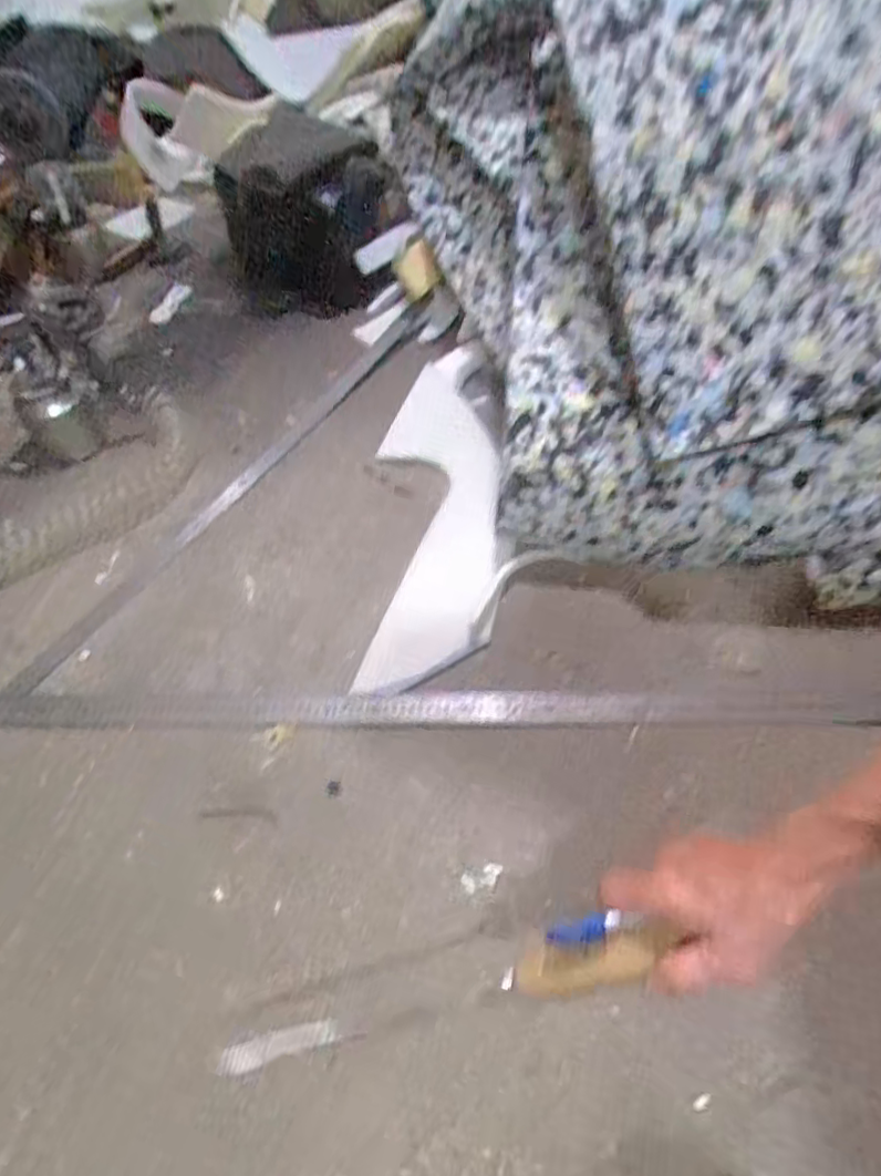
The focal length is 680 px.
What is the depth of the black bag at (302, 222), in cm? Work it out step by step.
Edge pixels: (214, 183), (391, 183)
True size ≈ 30.5 cm
Size in the image = 391 − 214 = 177 px
Depth = focal length × true size ÷ size in the image = 680 × 30.5 ÷ 177 = 117.2 cm
